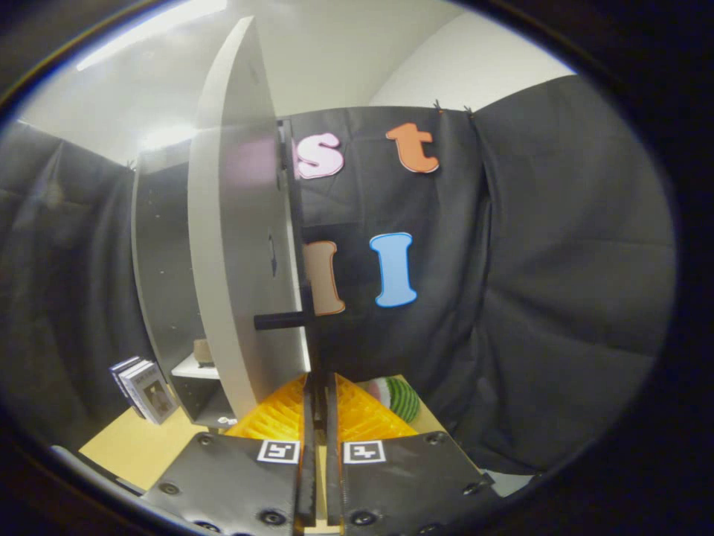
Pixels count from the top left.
(1) If I drew a straight line from the white shoe cabinet at pixel (161, 254) to the white shelf at pixel (194, 367), how long would it be, in millimetres? Answer in JSON.
Solution: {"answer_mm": 334}
(2) Which is nearer to us in this shot, the white shelf at pixel (194, 367) or point (404, 316)? Answer in JSON.
Solution: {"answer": "white shelf at pixel (194, 367)"}
(3) Estimate the distance between the camera and the white shoe cabinet at pixel (161, 254). [millimetres] Answer in JSON.
Solution: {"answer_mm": 460}
(4) What's the camera depth reading for point (119, 254), in millimetres? Answer in JSON.
Solution: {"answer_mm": 715}
(5) Is point (358, 143) at less than 2000 mm from the camera? Answer in JSON.
Solution: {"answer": true}
(6) Point (516, 208) — depth, in millimetres? Answer in JSON.
Solution: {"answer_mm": 745}
(7) How far apart, point to point, are point (358, 143) and point (119, 254), in millimetres? Answer in JSON.
Solution: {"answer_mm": 1215}
(8) From point (516, 208), how far is point (404, 316), in millimetres? Answer in JSON.
Solution: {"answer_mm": 667}
